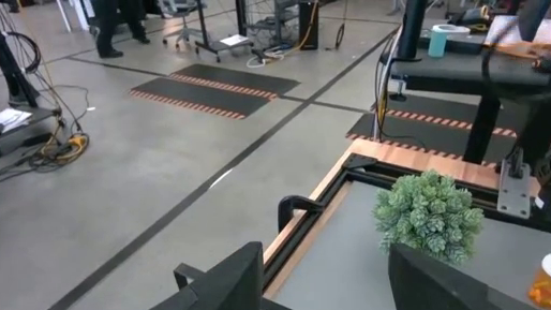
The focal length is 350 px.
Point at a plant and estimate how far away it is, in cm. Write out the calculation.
Position in the image: (427, 218)
Opposite edges: (376, 205), (481, 224)
Size in the image = √((481 - 376)² + (224 - 205)²) = 107 px
True size ≈ 13.6 cm
Depth = focal length · true size / size in the image = 350 · 13.6 / 107 = 44.5 cm
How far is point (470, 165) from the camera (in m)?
0.747
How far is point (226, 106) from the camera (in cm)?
300.8
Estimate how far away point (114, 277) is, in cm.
158.8
